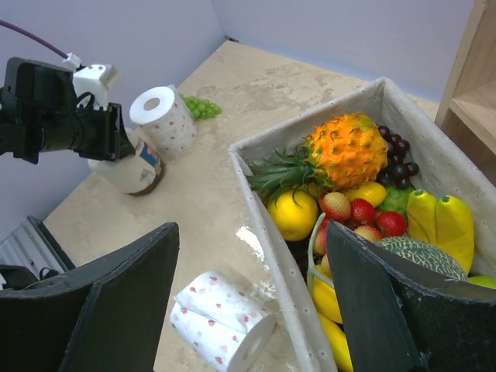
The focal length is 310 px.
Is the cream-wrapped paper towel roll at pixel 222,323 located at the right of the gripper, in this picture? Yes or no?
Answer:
No.
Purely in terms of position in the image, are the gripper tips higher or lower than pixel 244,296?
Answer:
Higher.
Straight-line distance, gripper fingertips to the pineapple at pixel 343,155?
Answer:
25.9 cm.
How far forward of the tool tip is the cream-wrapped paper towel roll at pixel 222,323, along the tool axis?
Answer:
3.8 cm.
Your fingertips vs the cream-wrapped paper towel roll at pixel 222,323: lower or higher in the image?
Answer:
Higher.
